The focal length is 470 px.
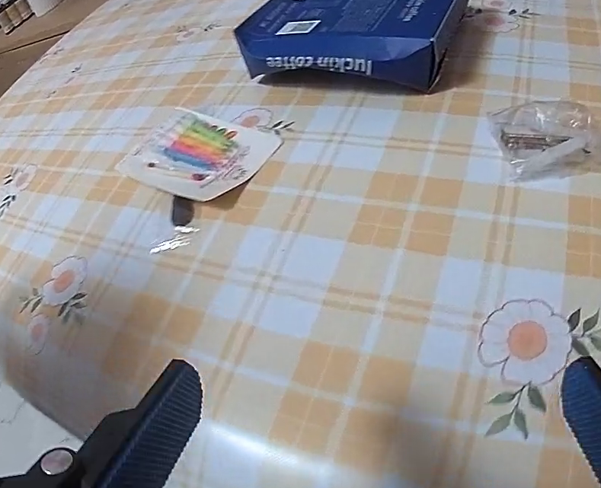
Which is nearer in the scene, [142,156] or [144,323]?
[144,323]

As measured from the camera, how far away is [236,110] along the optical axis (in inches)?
13.18

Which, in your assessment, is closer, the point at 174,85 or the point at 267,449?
the point at 267,449

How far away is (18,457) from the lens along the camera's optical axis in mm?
785

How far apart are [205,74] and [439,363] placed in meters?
0.32

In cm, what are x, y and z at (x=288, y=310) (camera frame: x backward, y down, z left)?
(-21.7, 3.1, 0.6)

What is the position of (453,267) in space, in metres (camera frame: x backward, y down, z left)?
(-0.205, 0.011, -0.069)

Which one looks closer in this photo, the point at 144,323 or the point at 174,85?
the point at 144,323

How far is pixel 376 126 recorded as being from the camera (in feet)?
0.91

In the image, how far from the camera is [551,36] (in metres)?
0.30

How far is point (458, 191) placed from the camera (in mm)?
230

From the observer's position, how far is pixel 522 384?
163mm

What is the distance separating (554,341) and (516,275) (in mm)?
36

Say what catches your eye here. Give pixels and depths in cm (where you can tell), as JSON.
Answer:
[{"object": "blue coffee box", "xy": [356, 26], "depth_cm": 28.7}, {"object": "crumpled clear wrapper", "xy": [550, 138]}]

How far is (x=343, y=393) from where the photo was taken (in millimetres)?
185

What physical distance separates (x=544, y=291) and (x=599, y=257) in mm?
34

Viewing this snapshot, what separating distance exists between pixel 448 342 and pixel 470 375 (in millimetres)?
18

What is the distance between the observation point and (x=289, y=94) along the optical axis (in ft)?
1.07
